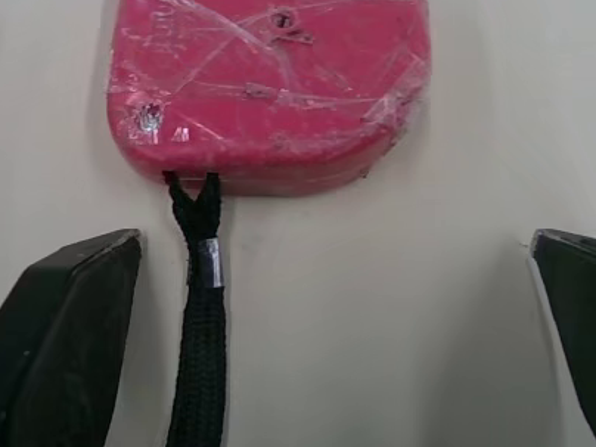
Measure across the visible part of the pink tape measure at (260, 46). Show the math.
Actual size ~ 5.7 cm
Edges: (114, 32), (429, 64)
Size in pixels = sqrt((429 - 114)**2 + (64 - 32)**2) = 317 px
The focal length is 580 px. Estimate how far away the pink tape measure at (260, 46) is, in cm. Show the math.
Distance from the camera = focal length * actual size / size in pixels = 580 * 5.7 / 317 = 10.4 cm
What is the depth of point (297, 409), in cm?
9.3
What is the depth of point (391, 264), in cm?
10.4
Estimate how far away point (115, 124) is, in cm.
9.7
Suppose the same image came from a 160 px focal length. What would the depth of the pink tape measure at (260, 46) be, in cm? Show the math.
Distance from the camera = focal length * actual size / size in pixels = 160 * 5.7 / 317 = 2.9 cm
